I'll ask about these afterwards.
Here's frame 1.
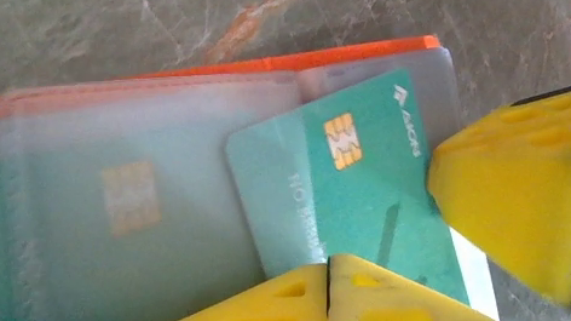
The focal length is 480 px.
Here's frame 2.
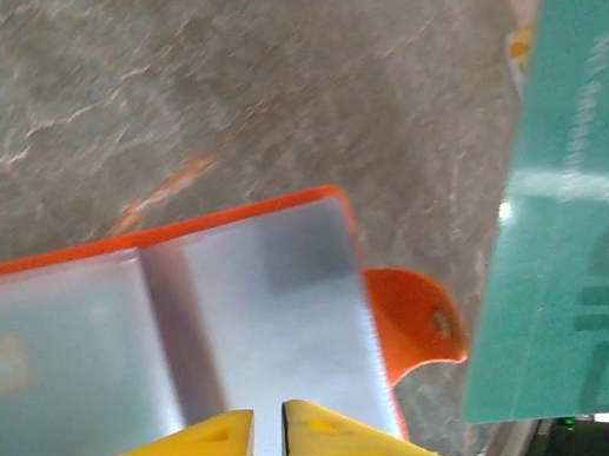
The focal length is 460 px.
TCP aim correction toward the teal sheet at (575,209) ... Right: 5 centimeters / up: 4 centimeters.
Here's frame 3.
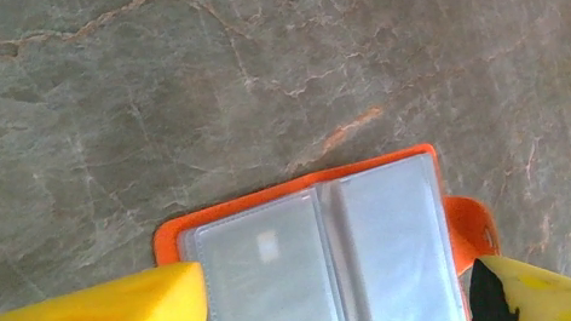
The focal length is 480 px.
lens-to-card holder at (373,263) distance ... 21 centimeters.
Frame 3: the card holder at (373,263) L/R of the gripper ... Right.
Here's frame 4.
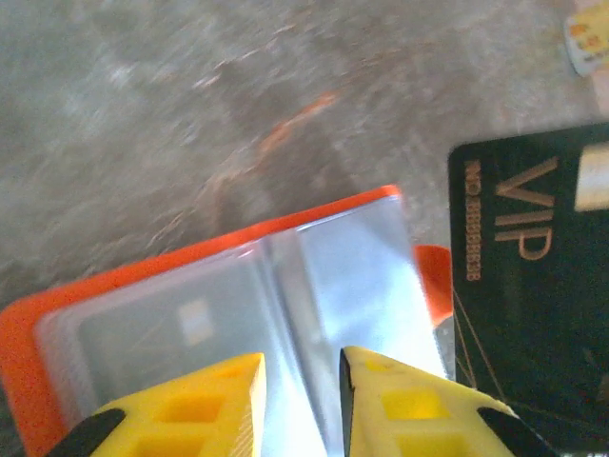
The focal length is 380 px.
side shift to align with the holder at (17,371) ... Left: 6 centimeters.
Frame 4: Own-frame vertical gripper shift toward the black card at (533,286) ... Up.
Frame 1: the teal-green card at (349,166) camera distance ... 11 centimeters.
